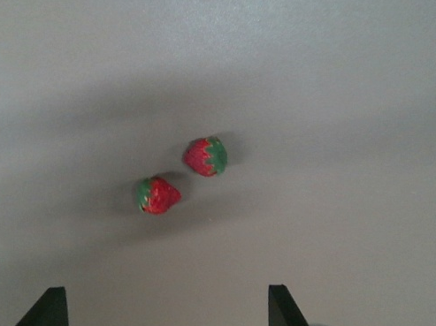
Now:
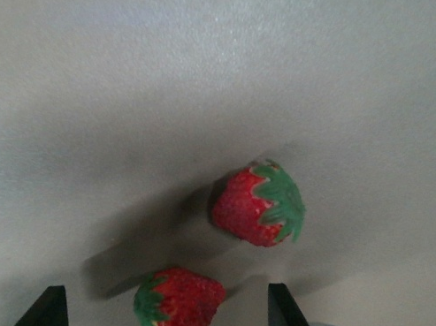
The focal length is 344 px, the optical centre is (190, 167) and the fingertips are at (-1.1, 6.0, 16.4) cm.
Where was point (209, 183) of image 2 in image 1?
[184, 142]
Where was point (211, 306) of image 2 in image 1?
[173, 198]
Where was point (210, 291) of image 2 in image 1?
[174, 193]
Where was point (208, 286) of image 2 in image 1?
[173, 190]
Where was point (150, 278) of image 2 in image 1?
[146, 179]
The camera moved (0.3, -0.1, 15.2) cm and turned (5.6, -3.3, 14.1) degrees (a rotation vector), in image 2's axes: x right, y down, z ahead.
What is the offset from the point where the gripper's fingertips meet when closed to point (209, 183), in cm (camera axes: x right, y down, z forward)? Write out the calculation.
Match in image 1: (184, 142)
Lens distortion: small
Without the rotation = (184, 142) rotated by (-5.6, 3.3, -14.1) degrees = (202, 175)
Parallax in y = 175 − 183 = -8 px, too small to triangulate
Depth by eye ≈ 14.4 cm
Right of the camera = (x − centre x) × depth / focal length = (209 − 190) × 14.4 / 344 = 0.8 cm
Down from the camera = (y − centre y) × depth / focal length = (183 − 167) × 14.4 / 344 = 0.7 cm
From the fingertips = (right, down, depth) − fingertips = (0.8, 0.7, 14.4) − (-1.1, 6.0, 16.4) = (1.9, -5.3, -2.0) cm
Between the fingers? no
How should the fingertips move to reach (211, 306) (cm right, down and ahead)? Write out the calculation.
Match in image 1: (173, 198)
Lens distortion: small
Without the rotation = (173, 198) rotated by (-5.6, 3.3, -14.1) degrees = (205, 233)
Parallax in y = 233 − 306 = -73 px
Pixels from centre = 233 − 167 = 66 px
Depth = (focal length × move down − pixels from centre × move ahead) / parallax = (344 × (-0.1) − 66 × 15.2) / (-73) = (-34.4 − 1003.2) / (-73) = -1037.6 / (-73) = 14.2 cm
Right of the camera = (x − centre x) × depth / focal length = (211 − 190) × 14.2 / 344 = 0.9 cm
Down from the camera = (y − centre y) × depth / focal length = (306 − 167) × 14.2 / 344 = 5.7 cm
From the fingertips = (right, down, depth) − fingertips = (0.9, 5.7, 14.2) − (-1.1, 6.0, 16.4) = (2.0, -0.3, -2.2) cm
Between the fingers? yes
